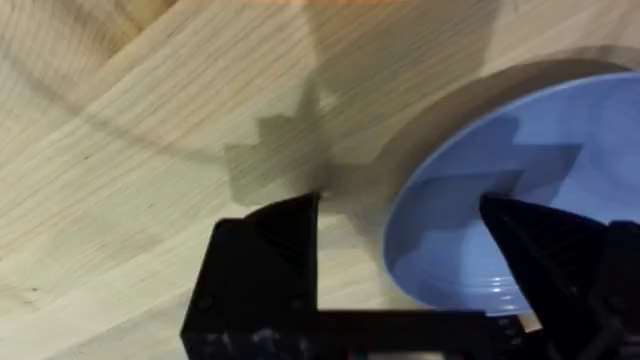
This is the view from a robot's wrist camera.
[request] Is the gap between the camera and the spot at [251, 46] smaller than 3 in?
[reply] no
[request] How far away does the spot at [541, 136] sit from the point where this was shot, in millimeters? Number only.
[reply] 181
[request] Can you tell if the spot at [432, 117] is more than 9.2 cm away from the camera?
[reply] yes
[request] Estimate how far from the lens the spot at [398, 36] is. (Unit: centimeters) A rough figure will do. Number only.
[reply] 15
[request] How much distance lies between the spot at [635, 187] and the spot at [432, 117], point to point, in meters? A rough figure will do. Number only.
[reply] 0.13
